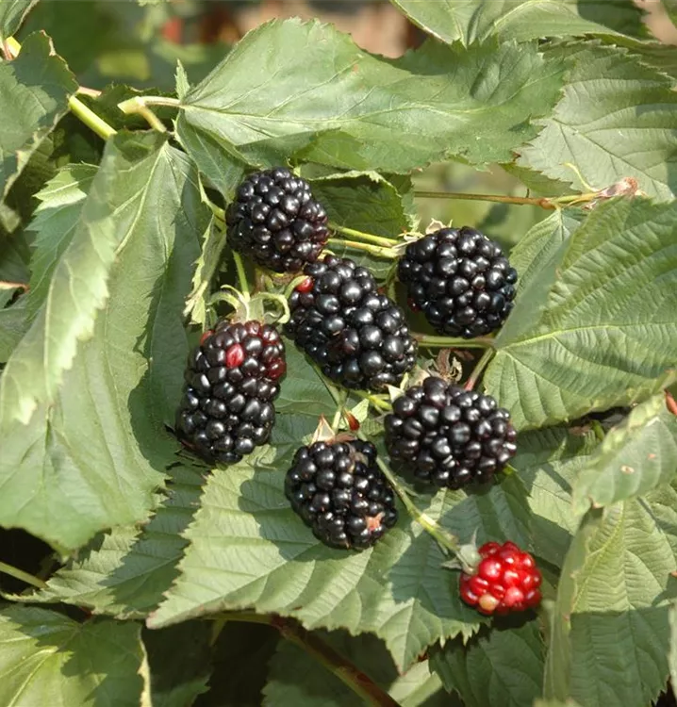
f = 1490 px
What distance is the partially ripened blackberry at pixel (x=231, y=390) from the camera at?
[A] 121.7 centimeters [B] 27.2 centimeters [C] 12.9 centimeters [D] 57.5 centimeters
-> B
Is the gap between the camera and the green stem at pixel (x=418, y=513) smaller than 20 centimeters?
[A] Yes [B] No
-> B
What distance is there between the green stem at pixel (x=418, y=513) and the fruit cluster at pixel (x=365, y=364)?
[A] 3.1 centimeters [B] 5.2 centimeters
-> A
